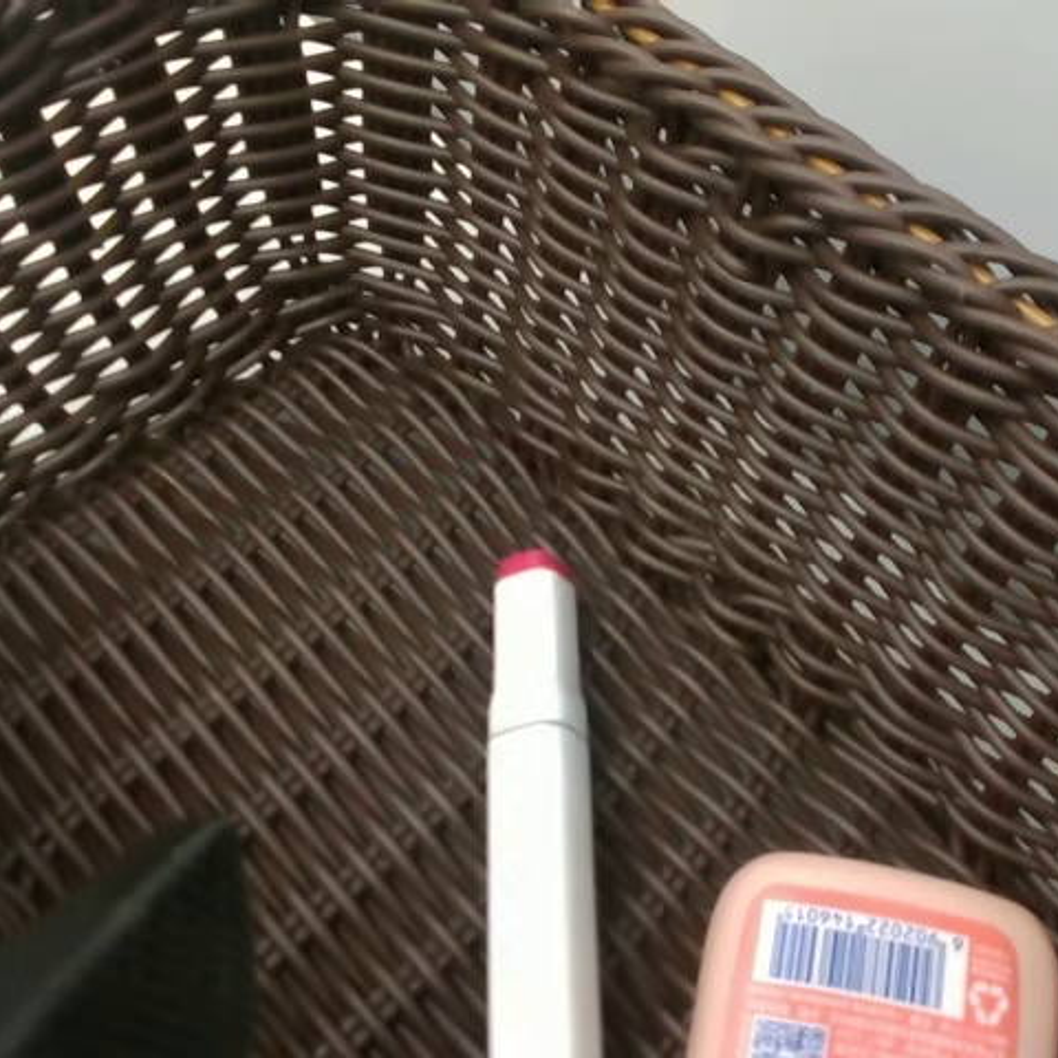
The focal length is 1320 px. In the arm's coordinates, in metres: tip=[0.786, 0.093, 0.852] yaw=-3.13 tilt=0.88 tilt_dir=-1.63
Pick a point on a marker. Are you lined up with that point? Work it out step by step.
Marker: pixel (543, 818)
Spot straight below the gripper: (627, 1051)
Gap right in the picture ≈ -0.016 m
Gap up in the picture ≈ 0.034 m
Picture right, in the arm's axes = (cos(yaw), sin(yaw)) = (cos(-3.13), sin(-3.13)) = (-1.000, -0.012)
Picture up, in the arm's axes = (-sin(yaw), cos(yaw)) = (0.012, -1.000)
Move = gap right * picture right + gap up * picture up = -0.016 * (-1.000, -0.012) + 0.034 * (0.012, -1.000) = (0.016, -0.034) m
Target = tip + move = (0.786, 0.093) + (0.016, -0.034) = (0.802, 0.059) m
Distance to move = sqrt(0.016^2 + (-0.034)^2) = 0.038 m
Lined up (within 0.02 m)? 0.038 >= 0.02, so no
